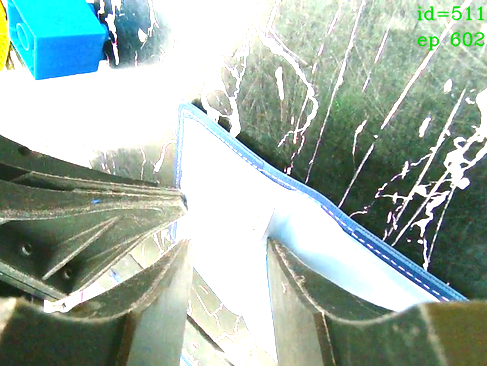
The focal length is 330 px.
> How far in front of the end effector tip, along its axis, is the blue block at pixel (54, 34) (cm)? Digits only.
9
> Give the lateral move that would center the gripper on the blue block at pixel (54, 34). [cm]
left 9
